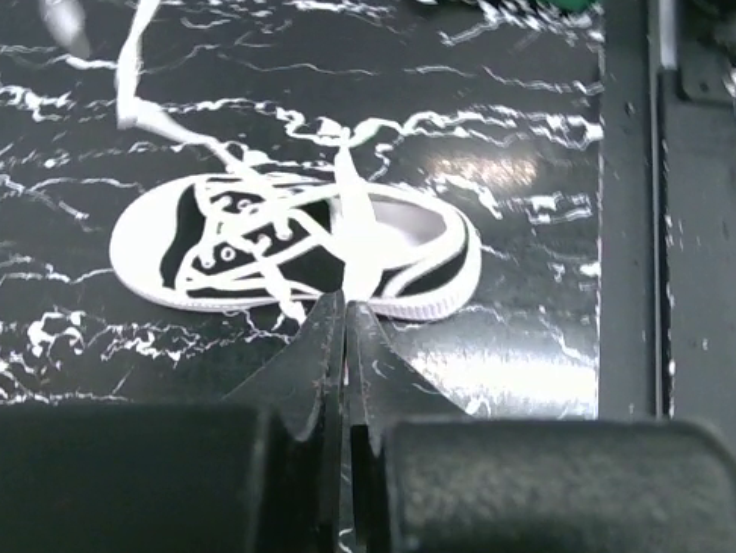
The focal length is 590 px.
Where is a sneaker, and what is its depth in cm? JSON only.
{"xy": [202, 244], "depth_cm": 37.2}
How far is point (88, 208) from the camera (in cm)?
44.8
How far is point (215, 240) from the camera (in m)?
0.369
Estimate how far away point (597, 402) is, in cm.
37.1
